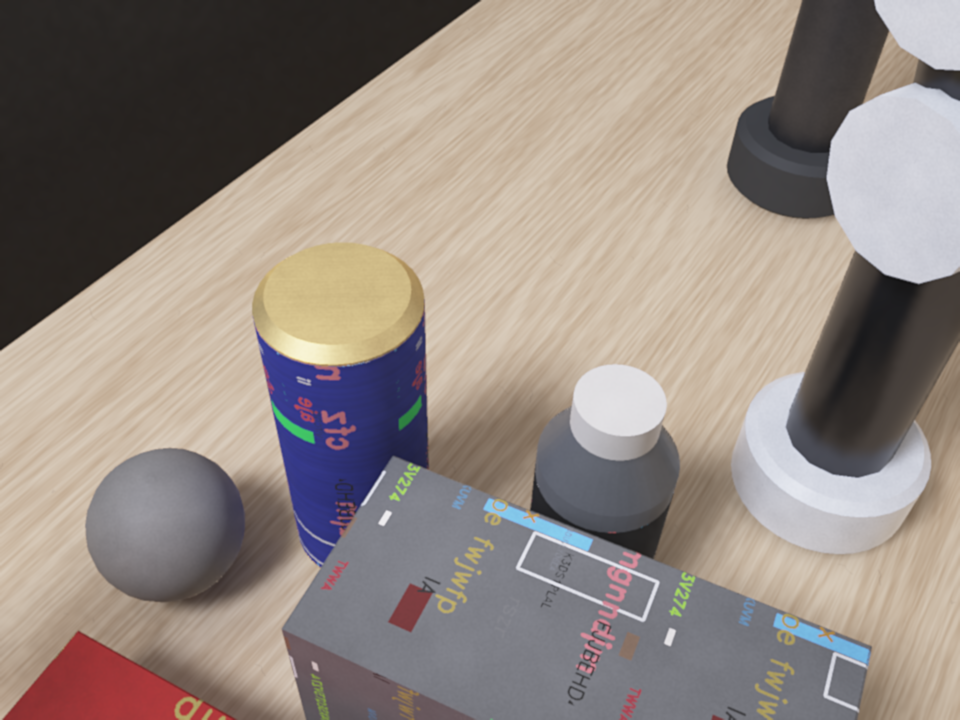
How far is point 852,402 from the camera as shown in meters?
0.353

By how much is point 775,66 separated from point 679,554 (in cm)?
38.1

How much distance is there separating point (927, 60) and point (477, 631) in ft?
0.640

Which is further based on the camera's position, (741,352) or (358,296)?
(741,352)

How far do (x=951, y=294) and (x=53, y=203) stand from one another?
19.16 inches

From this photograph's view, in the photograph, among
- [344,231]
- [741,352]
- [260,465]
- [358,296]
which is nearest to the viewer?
[358,296]

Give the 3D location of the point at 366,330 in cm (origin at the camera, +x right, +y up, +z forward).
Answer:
(-3.4, 0.9, 29.1)

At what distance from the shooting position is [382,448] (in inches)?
12.72

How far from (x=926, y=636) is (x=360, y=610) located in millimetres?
230

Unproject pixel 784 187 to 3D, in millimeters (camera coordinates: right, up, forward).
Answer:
(162, 92, 523)

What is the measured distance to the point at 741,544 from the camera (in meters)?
0.401

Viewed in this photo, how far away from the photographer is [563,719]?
255 millimetres

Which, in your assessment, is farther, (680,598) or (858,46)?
(858,46)

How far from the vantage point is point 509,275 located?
1.651 feet

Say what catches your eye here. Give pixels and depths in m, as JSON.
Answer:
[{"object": "bottle", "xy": [609, 460], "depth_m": 0.320}]

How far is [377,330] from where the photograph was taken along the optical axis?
29.1 centimetres

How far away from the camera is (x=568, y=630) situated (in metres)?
0.272

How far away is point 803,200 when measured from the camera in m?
0.525
